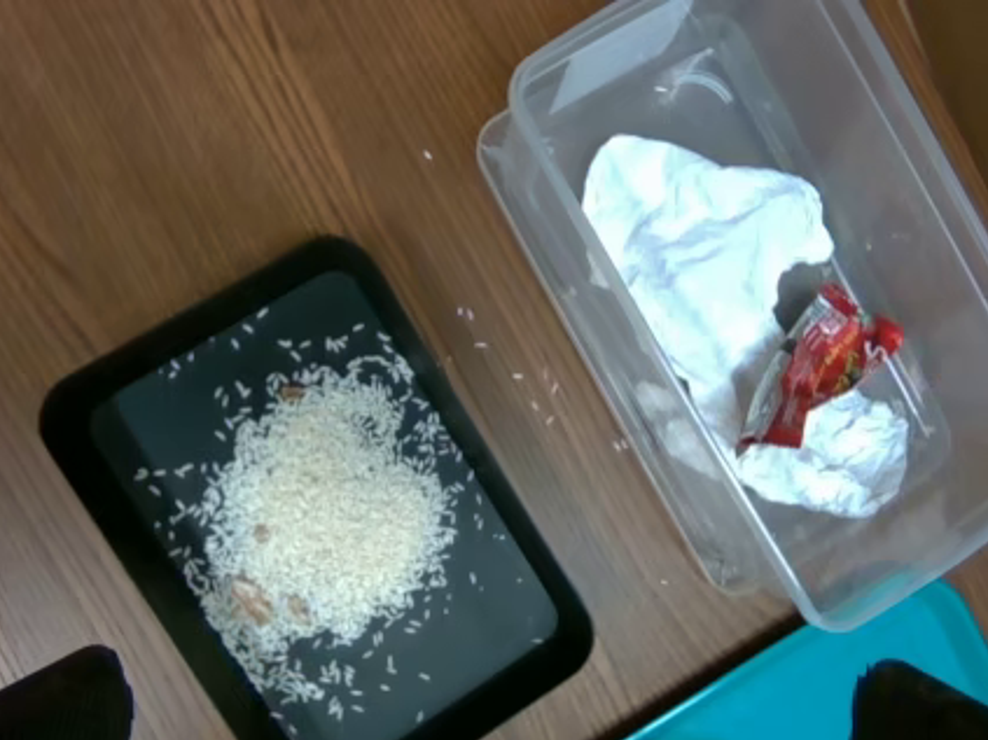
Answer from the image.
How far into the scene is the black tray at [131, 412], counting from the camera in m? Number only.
0.408
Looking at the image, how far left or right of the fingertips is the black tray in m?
0.198 left
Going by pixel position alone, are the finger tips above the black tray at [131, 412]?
no
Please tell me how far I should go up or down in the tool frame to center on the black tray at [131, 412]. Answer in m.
0.102 down
